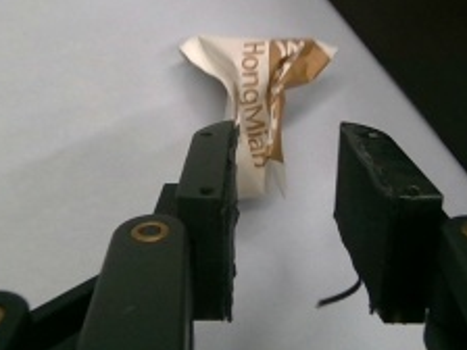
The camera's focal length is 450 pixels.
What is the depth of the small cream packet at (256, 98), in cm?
12.6
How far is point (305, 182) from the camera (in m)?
0.139
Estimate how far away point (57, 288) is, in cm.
11.8
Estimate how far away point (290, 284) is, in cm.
12.9
